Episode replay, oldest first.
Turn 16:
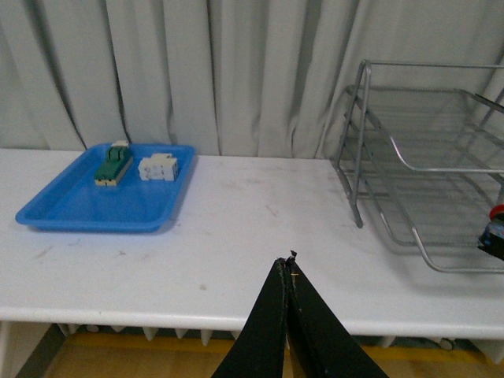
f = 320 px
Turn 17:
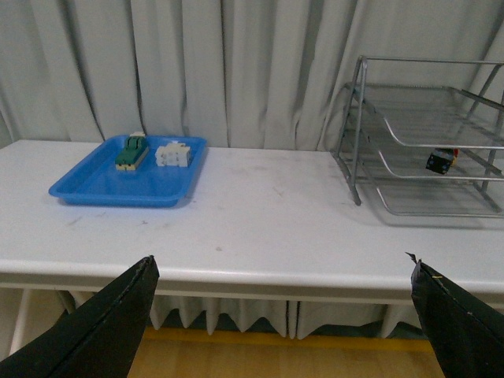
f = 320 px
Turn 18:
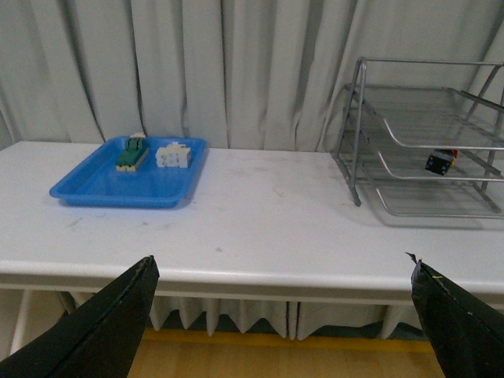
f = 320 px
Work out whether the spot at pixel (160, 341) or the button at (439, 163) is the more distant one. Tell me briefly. The spot at pixel (160, 341) lies farther out.
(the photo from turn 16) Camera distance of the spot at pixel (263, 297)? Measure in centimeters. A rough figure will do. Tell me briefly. Approximately 8 centimetres.
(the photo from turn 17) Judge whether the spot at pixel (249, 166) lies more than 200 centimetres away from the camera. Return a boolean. False
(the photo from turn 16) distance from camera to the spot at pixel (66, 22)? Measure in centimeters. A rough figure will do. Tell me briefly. Somewhere near 61 centimetres.
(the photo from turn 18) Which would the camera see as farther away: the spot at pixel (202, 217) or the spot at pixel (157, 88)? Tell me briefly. Probably the spot at pixel (157, 88).
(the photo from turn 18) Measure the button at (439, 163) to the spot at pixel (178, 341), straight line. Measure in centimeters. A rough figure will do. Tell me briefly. The distance is about 104 centimetres.
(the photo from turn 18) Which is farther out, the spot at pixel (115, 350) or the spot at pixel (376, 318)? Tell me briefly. My answer is the spot at pixel (376, 318).
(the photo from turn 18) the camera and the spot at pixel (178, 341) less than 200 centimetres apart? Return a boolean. True
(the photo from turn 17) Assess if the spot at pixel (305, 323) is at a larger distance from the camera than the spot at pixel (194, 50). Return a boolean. True
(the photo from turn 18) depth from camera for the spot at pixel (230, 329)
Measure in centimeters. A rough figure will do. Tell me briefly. Estimated at 120 centimetres.
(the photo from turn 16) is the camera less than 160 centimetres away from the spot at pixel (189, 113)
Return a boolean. True
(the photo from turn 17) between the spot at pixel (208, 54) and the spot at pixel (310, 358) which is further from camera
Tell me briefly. The spot at pixel (310, 358), by depth.
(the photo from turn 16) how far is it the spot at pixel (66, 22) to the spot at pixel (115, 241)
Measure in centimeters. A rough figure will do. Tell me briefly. Somewhere around 44 centimetres.
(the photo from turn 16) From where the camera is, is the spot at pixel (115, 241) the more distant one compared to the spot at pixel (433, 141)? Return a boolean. False
